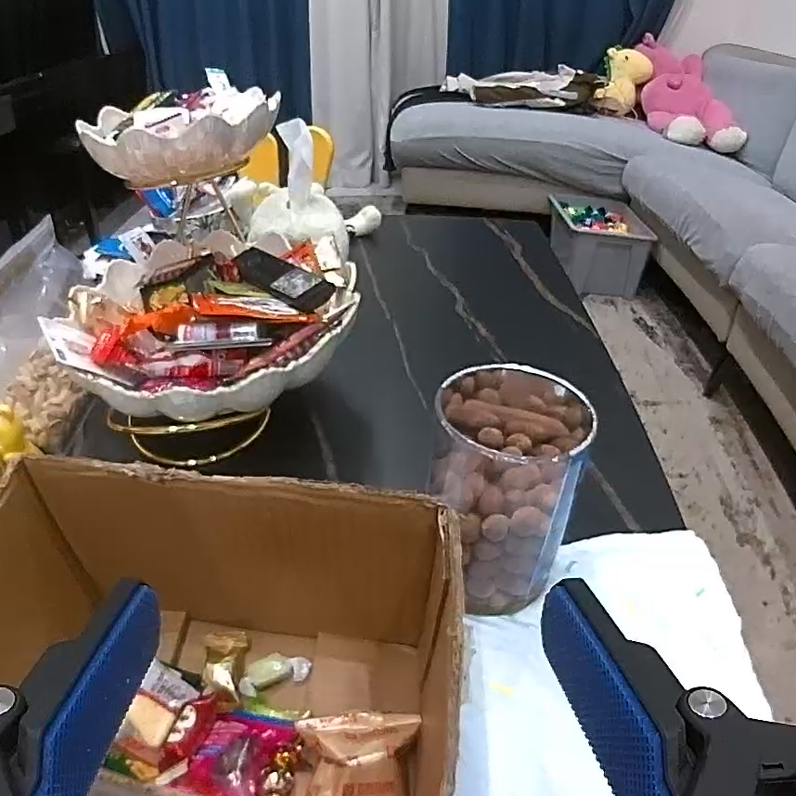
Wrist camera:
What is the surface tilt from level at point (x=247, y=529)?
90°.
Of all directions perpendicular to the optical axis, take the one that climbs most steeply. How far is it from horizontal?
53°.
